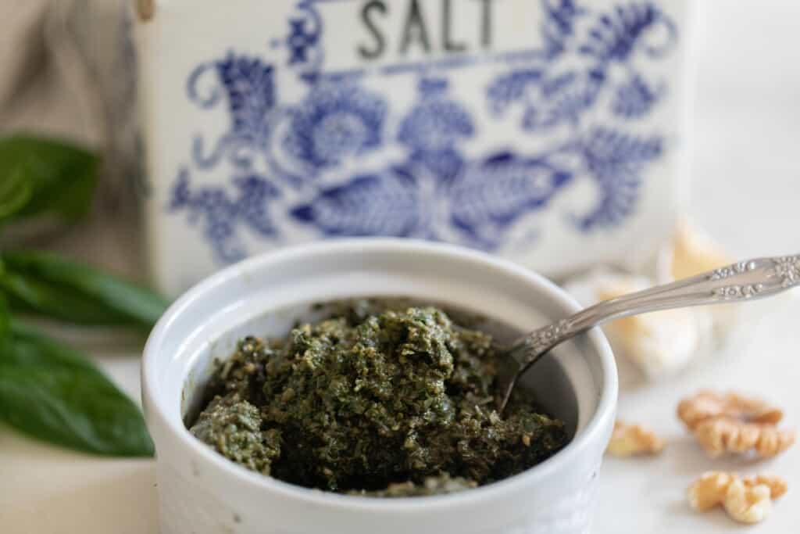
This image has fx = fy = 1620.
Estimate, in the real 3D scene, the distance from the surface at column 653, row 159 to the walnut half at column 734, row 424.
85 mm
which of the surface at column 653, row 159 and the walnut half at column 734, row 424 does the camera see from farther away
the surface at column 653, row 159
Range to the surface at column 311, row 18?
374 mm
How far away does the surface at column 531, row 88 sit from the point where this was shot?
400 mm
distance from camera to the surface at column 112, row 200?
448 mm
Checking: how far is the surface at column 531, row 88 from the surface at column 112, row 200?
125 mm
